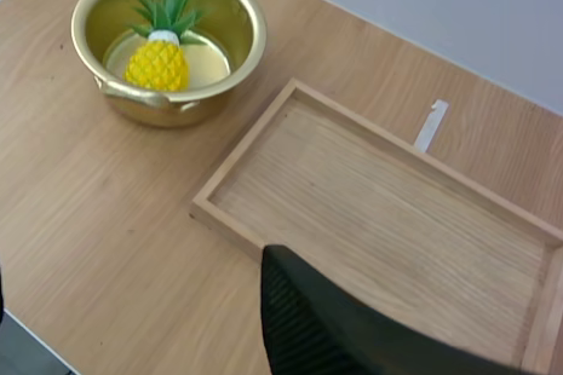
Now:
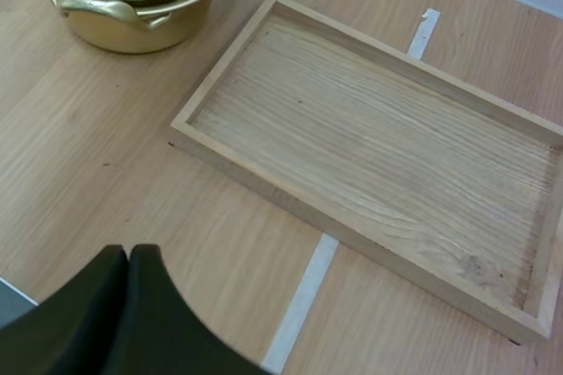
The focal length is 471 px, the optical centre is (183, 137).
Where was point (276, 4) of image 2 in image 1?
[296, 90]
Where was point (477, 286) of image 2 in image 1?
out of view
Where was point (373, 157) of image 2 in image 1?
[376, 243]
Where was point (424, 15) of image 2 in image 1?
[433, 106]
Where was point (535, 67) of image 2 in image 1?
[536, 164]
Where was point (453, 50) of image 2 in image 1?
[458, 142]
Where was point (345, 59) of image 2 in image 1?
[356, 146]
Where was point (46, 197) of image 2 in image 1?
[76, 258]
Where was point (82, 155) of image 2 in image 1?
[111, 220]
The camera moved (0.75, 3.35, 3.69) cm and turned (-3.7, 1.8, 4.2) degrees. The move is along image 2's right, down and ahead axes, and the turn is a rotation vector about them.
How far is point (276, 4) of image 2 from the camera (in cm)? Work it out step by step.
Same point in image 1: (296, 90)
Lens distortion: small
Corrected for the turn = (296, 90) rotated by (3.7, -1.8, -4.2) degrees = (277, 52)
Parallax in y = 52 − 4 = 48 px
Pixels from centre = 52 − 137 = -85 px
Depth = (focal length × move down − pixels from centre × move ahead) / parallax = (471 × 3.35 − (-85) × 3.69) / 48 = (1577.85 − (-313.65)) / 48 = 1891.5 / 48 = 39.4 cm
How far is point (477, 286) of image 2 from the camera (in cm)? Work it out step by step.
Same point in image 1: out of view, so can't triangulate
Estimated depth ≈ 29.7 cm
